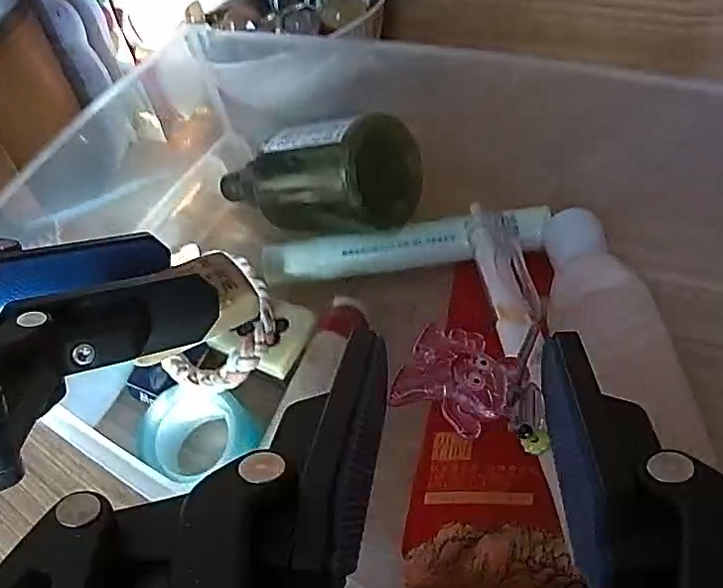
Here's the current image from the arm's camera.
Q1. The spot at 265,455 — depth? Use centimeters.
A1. About 8.8 centimeters

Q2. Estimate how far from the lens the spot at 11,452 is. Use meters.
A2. About 0.097 meters

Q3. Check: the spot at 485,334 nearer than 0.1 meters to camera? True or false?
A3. False

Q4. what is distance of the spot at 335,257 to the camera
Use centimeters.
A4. About 21.9 centimeters

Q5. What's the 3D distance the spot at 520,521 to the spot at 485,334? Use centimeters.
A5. About 6.8 centimeters

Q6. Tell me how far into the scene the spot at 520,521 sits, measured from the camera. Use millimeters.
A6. About 135 millimeters

